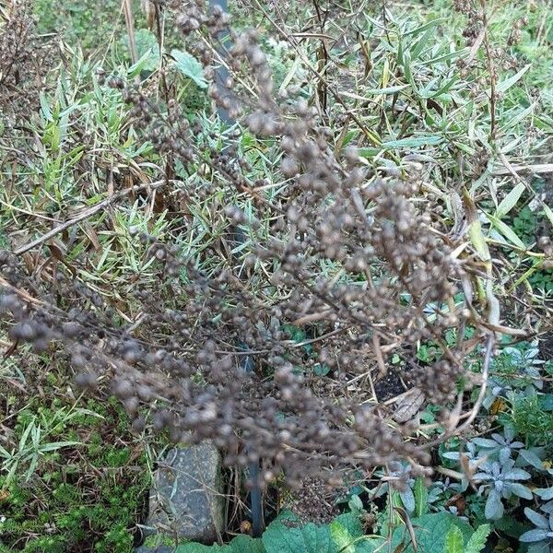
Question: Estimate the camera's range to the narrow green leaf at [413, 142]. Tell me briefly.
Answer: Along the camera's viewing axis, the narrow green leaf at [413, 142] is 3.8 feet out.

Question: Let me know the depth of the silvery-green leaf at [189, 66]. Tell me briefly.
Answer: From where the picture was taken, the silvery-green leaf at [189, 66] is about 4.5 feet away.

Question: What is the longest measurement of the narrow green leaf at [413, 142]? Tell me briefly.
Answer: Physically, the narrow green leaf at [413, 142] is about 0.2 feet in length.

Question: Would the narrow green leaf at [413, 142] go between two walls 0.074 feet apart? (Y/N)
Answer: Y.

